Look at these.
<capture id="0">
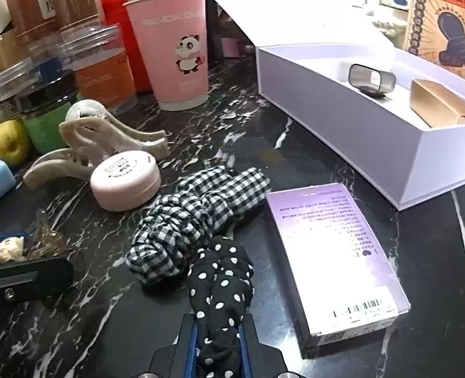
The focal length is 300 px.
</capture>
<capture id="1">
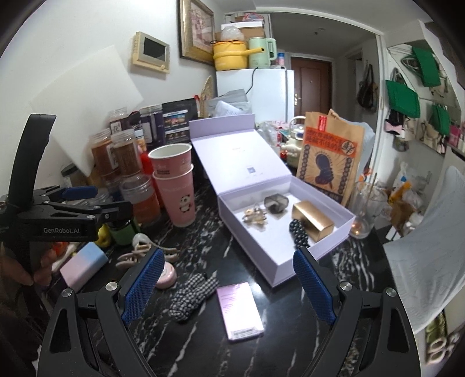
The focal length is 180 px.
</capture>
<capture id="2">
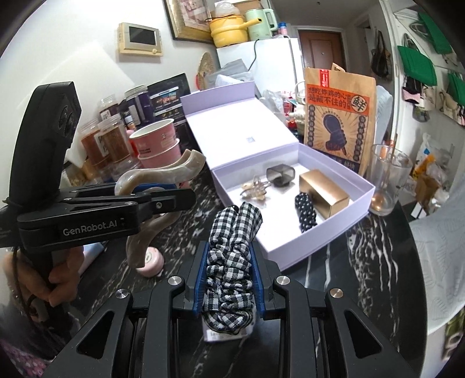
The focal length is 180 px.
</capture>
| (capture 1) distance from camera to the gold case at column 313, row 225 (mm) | 334 |
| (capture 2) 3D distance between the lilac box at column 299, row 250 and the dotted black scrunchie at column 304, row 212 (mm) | 72 |
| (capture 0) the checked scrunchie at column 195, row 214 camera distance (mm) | 149 |
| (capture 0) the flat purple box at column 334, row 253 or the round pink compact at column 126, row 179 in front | flat purple box |
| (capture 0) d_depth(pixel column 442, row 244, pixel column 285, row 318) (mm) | 25 |
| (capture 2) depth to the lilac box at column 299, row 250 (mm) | 212 |
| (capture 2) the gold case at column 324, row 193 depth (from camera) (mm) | 265 |
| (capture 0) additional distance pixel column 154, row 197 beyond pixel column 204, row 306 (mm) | 93 |
